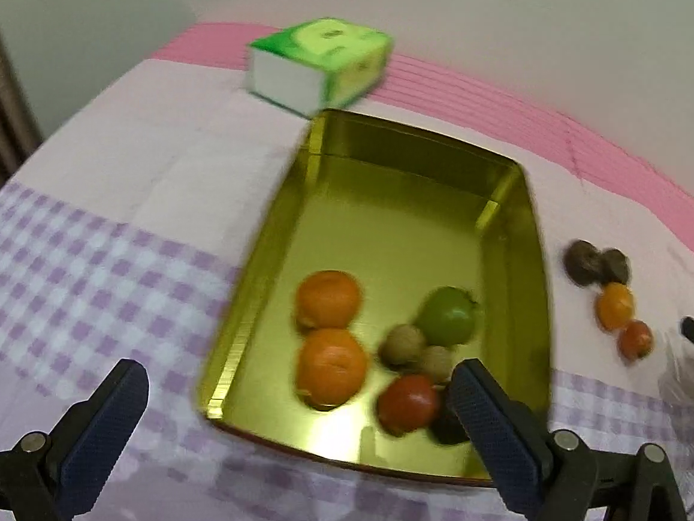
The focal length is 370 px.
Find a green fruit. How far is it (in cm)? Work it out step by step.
Position in the image: (449, 316)
Opposite edges: (441, 346), (451, 286)
Span in pixels = √((451 − 441)² + (346 − 286)²) = 61 px
Real span ≈ 3.5 cm
Depth = focal length × real span ÷ span in pixels = 370 × 3.5 ÷ 61 = 21.2 cm
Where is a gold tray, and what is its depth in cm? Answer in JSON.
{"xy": [536, 268], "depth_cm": 20.7}
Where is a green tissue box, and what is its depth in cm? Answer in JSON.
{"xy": [320, 65], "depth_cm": 29.3}
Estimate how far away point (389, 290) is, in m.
0.238
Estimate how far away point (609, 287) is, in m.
0.224
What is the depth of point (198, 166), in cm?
29.6
